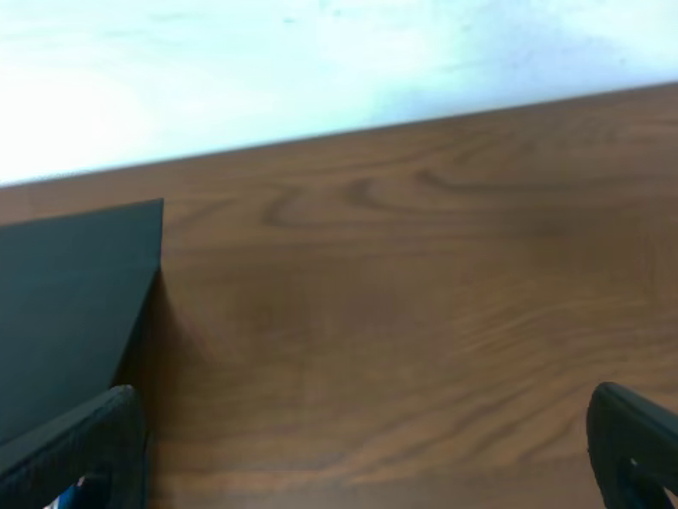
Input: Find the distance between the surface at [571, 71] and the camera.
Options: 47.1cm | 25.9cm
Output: 47.1cm
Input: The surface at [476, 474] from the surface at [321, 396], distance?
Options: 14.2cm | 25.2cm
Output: 14.2cm
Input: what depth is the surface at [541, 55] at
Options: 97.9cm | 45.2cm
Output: 45.2cm
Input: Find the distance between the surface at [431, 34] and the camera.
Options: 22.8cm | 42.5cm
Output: 42.5cm
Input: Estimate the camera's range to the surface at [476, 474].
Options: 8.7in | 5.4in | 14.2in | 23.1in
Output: 14.2in
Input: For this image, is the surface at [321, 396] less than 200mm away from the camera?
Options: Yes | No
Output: No
